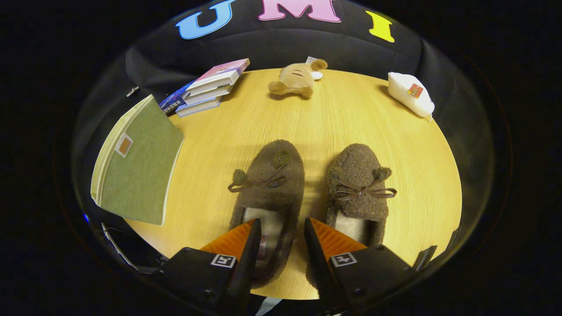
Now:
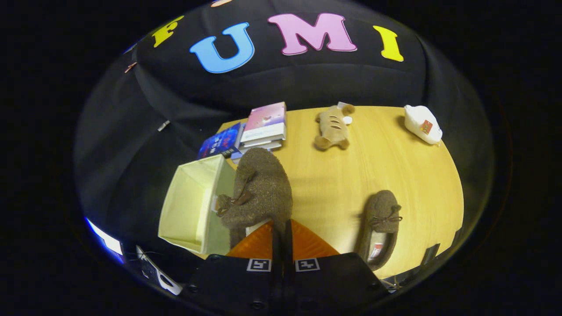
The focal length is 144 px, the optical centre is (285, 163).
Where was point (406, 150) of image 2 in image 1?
[390, 115]
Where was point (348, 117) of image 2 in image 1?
[318, 72]
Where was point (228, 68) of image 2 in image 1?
[202, 33]
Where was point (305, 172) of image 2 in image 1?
[249, 120]
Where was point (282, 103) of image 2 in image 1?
[246, 59]
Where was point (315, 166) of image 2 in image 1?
[263, 115]
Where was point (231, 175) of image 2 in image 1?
[158, 120]
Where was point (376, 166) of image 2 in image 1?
[347, 121]
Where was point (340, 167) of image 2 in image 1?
[297, 117]
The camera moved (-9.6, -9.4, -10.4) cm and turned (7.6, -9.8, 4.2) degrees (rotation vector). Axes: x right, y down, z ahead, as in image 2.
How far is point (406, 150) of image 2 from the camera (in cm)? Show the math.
Match in image 1: (390, 115)
Lens distortion: too large to triangulate
Depth: about 37.3 cm
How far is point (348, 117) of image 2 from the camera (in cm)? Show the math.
Match in image 1: (318, 72)
Lens distortion: too large to triangulate
Depth: about 50.9 cm
